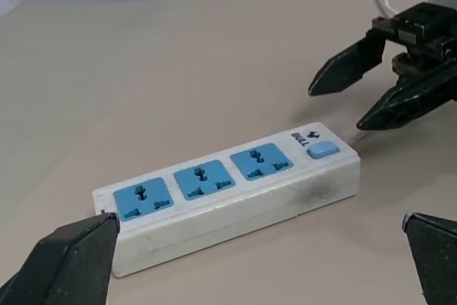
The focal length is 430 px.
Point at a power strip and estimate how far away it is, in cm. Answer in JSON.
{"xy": [180, 209], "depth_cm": 27.3}
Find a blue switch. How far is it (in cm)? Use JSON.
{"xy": [324, 149], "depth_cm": 29.7}
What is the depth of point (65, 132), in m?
0.441
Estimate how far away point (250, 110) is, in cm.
42.6
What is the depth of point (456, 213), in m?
0.286
